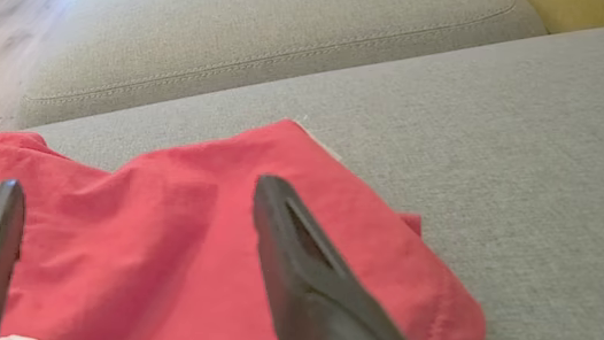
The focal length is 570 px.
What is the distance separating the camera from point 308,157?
0.238 meters

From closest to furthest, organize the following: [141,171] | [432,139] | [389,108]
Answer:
[141,171], [432,139], [389,108]

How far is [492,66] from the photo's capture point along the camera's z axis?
16.23 inches

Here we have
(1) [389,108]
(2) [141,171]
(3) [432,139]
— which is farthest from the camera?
(1) [389,108]

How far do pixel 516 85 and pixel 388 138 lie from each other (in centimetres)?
9.6

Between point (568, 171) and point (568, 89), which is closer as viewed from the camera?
point (568, 171)

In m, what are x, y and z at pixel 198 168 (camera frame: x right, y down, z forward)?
(-0.046, -0.001, 0.255)

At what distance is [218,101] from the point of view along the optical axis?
40.6cm

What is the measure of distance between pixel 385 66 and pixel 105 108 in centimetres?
28.9

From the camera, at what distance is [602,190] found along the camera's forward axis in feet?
0.916

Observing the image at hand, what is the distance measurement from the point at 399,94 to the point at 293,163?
0.158m

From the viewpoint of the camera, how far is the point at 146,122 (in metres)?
0.384

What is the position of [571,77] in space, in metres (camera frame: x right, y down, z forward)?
(0.150, -0.054, 0.382)

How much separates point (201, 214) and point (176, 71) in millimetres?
369

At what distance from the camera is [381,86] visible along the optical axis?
39.7 cm

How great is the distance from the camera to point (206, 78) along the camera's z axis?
1.897 ft

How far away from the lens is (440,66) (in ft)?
1.377

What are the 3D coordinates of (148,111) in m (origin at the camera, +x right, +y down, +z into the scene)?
(-0.110, -0.042, 0.403)

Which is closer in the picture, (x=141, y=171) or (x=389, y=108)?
(x=141, y=171)

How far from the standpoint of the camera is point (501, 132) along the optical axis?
0.326 meters

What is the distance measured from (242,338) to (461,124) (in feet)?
0.633

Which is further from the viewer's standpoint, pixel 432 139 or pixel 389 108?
pixel 389 108

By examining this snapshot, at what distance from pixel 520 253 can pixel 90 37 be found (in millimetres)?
530
